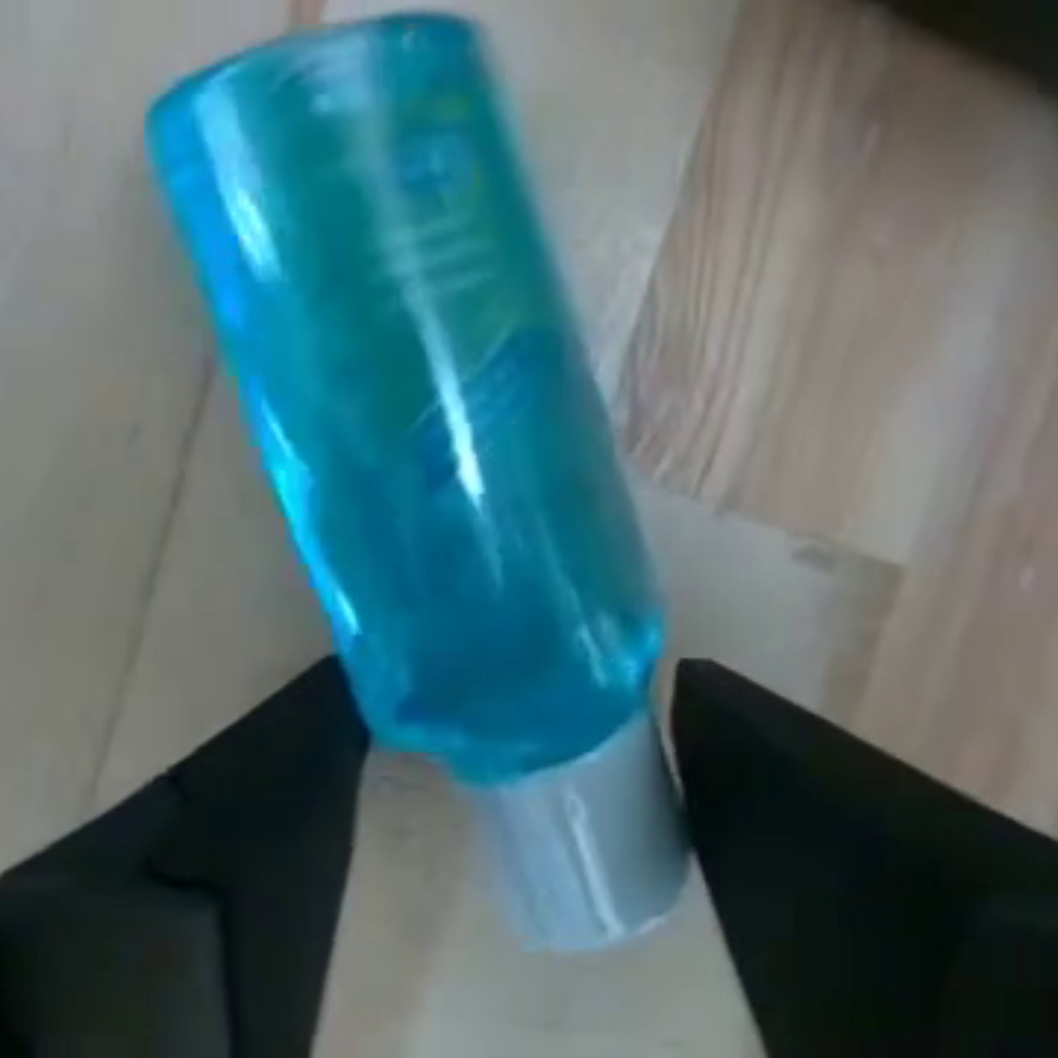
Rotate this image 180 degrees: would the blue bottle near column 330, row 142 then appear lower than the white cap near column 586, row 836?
yes
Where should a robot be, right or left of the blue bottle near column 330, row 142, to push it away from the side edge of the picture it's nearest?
left
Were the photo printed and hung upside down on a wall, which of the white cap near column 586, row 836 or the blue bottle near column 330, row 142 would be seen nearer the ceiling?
the white cap
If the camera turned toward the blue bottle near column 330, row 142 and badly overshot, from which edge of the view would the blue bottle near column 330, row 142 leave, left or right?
right
